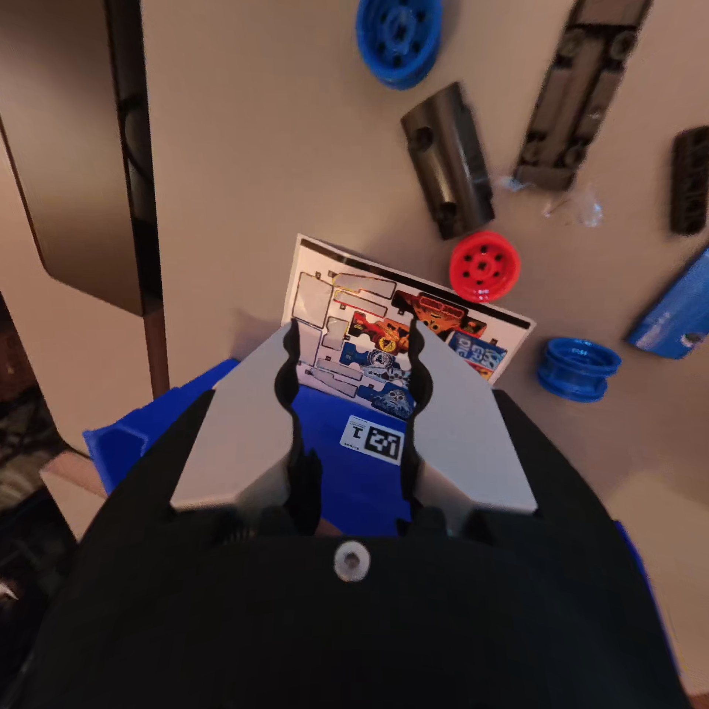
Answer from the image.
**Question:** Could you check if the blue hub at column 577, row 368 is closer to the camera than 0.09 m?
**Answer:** no

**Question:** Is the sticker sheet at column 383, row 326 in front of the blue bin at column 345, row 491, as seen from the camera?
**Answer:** no

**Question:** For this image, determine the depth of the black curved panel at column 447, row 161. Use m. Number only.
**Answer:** 0.128

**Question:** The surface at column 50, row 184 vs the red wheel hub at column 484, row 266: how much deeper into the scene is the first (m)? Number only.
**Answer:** 0.058

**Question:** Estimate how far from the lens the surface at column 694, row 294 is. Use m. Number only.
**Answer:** 0.127

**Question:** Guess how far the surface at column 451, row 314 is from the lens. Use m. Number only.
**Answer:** 0.172

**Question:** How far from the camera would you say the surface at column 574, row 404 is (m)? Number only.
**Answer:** 0.179

